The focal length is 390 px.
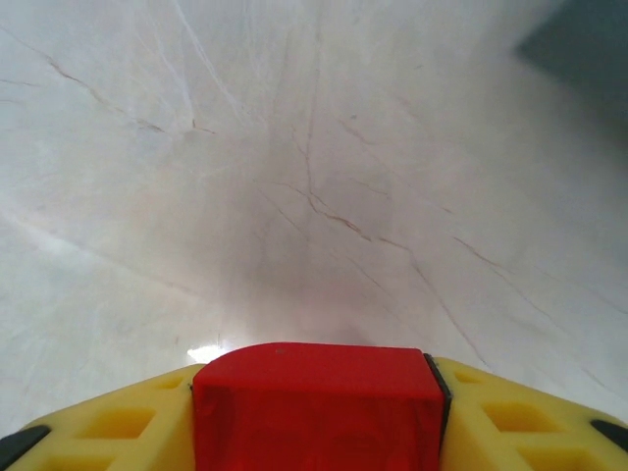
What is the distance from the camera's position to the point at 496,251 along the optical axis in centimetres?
12.3

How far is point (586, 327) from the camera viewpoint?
123mm

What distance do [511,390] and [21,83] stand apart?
171 mm

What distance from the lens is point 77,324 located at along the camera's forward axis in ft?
0.45

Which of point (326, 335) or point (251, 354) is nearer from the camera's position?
point (251, 354)

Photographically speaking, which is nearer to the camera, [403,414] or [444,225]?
[403,414]

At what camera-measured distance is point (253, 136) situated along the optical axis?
0.13 meters

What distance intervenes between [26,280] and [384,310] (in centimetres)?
12.8

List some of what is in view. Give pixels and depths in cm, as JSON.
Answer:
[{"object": "red lego", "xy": [319, 392], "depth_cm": 7.0}]

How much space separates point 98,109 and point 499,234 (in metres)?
0.14

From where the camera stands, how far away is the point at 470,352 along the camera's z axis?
0.415ft

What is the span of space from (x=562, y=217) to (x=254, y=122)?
0.337 feet

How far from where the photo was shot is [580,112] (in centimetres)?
11.7

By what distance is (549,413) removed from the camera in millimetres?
65

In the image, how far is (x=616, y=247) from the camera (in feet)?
0.39

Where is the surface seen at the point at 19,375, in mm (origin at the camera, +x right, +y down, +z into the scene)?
(-108, 51, 142)

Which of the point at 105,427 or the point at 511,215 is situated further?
the point at 511,215

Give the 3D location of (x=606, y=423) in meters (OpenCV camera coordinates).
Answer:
(0.048, 0.030, 0.061)
